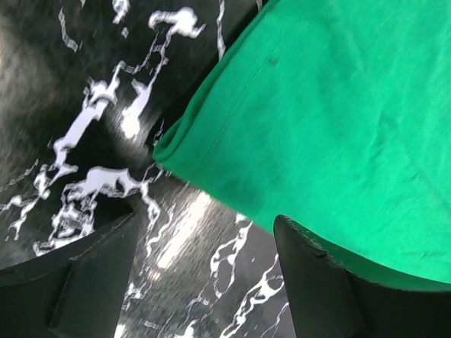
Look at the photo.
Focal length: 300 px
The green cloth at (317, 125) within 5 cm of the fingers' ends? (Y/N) N
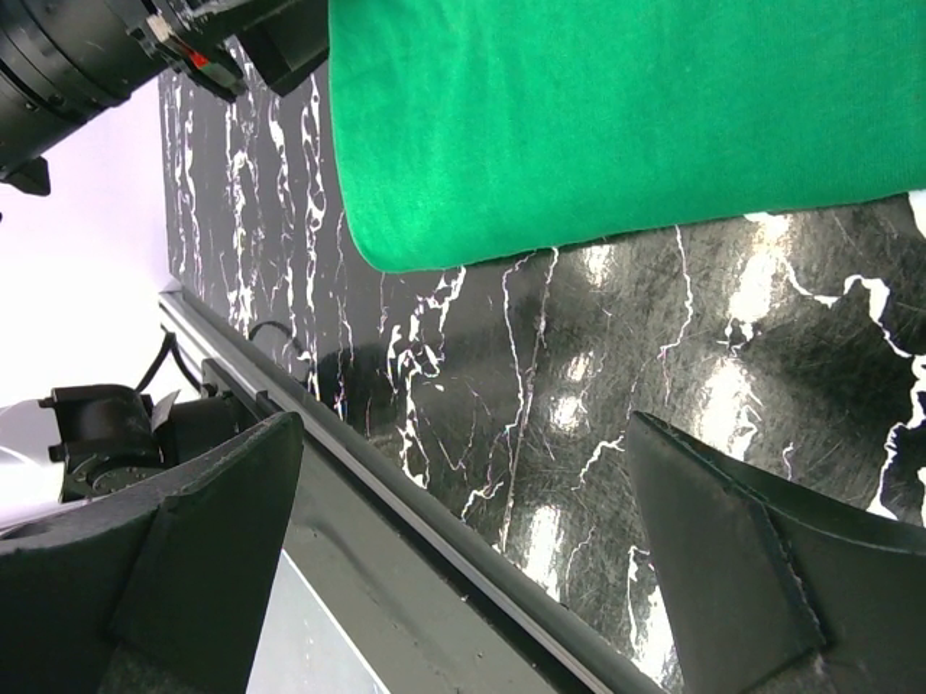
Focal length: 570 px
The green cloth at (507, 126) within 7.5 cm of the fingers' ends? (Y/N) N
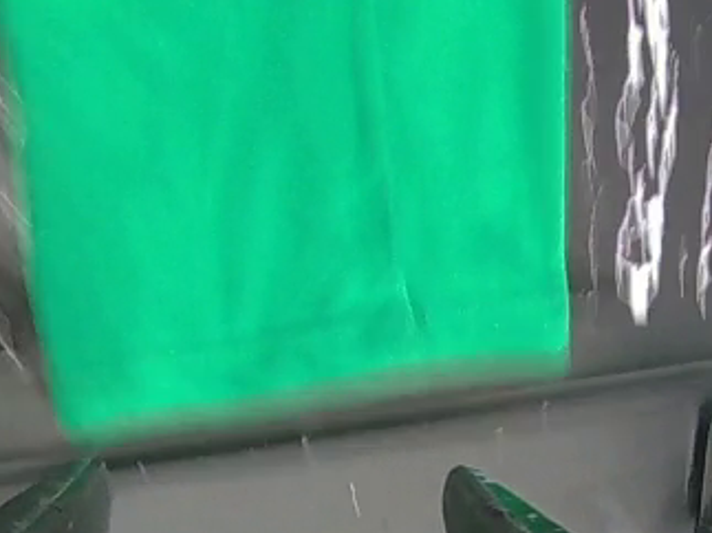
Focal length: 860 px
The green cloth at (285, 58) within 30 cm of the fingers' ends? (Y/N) Y
